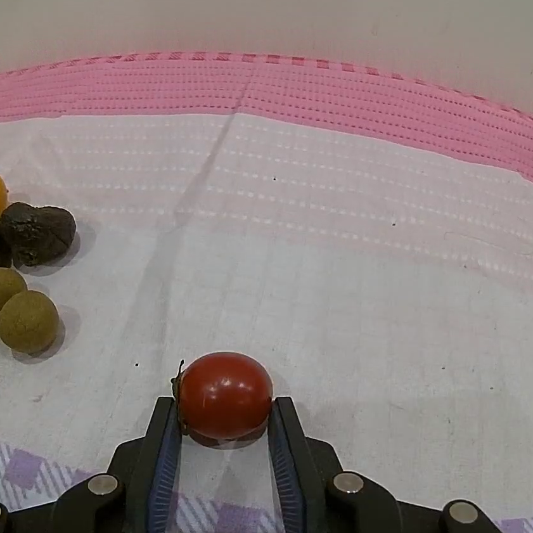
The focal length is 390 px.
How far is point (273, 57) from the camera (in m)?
0.34
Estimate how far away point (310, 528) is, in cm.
6.8
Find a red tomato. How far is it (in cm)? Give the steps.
Location: (225, 394)
Edge pixels: (178, 408), (272, 388)
Apparent size = sqrt((272 - 178)^2 + (408 - 388)^2) = 96 px
True size ≈ 2.9 cm
Distance from the camera = focal length * true size / apparent size = 390 * 2.9 / 96 = 11.8 cm
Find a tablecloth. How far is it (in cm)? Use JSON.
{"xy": [353, 236], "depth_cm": 18.4}
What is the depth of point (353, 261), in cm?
17.3
